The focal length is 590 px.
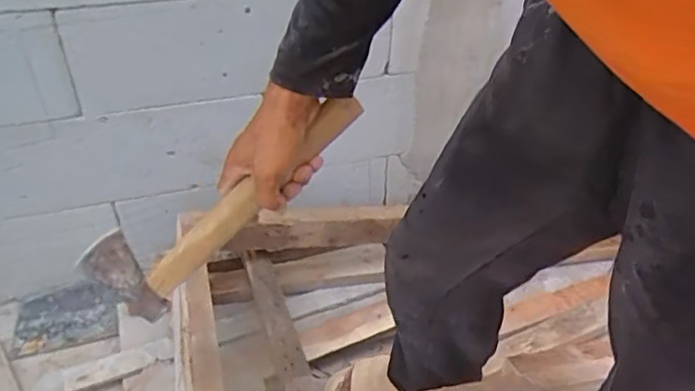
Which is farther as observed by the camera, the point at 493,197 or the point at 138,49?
the point at 138,49

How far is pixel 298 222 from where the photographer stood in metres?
1.13

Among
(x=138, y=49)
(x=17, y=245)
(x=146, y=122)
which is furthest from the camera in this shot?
(x=17, y=245)

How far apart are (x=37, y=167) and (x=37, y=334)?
1.221ft

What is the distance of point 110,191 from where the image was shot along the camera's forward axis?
1.17m

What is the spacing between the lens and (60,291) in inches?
51.02

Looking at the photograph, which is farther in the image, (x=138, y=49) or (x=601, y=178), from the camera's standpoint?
(x=138, y=49)

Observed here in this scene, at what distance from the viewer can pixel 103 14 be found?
0.95 meters

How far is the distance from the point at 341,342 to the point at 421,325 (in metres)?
0.47

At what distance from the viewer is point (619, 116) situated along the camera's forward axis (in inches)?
19.27

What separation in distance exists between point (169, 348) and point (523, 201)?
0.84 metres

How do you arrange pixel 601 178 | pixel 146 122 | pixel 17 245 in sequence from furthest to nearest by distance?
pixel 17 245 > pixel 146 122 > pixel 601 178

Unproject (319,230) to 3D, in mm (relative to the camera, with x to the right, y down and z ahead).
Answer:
(-55, 70, 1172)

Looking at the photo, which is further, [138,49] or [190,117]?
[190,117]

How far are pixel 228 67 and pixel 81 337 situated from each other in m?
0.65

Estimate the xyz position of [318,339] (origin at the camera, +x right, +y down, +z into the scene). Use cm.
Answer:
(-5.9, 29.0, 118.8)

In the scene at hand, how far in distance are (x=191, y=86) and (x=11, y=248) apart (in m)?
0.55

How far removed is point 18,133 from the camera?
3.389 ft

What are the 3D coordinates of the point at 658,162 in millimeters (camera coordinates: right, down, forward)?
(244, -26, 463)

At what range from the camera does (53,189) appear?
1173 mm

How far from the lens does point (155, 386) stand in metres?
1.07

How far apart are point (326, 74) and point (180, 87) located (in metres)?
0.59

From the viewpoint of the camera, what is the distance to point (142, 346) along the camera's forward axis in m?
1.18
